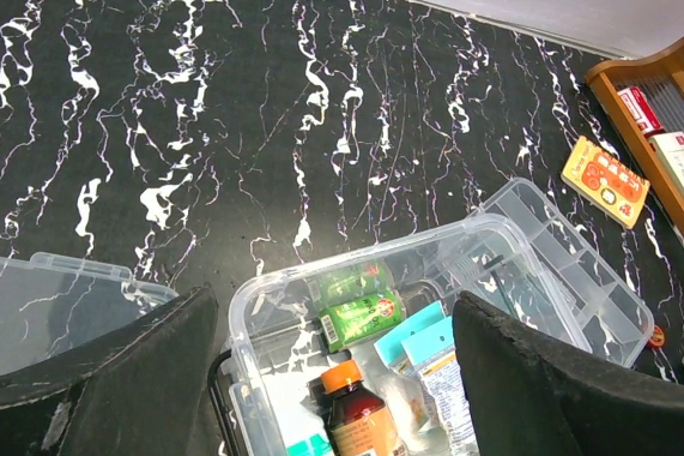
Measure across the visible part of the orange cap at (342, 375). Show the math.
True size ≈ 2.7 cm
Opposite edges: (323, 385), (357, 368)
Size in the image = √((357 - 323)² + (385 - 368)²) = 38 px
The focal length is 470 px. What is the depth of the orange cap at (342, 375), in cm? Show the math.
Distance from the camera = focal length · true size / size in the image = 470 · 2.7 / 38 = 33.4 cm
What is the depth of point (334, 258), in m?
0.281
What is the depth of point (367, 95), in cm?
51.2
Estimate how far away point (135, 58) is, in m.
0.443
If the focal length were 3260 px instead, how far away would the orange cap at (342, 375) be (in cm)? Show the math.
Distance from the camera = focal length · true size / size in the image = 3260 · 2.7 / 38 = 231.6 cm
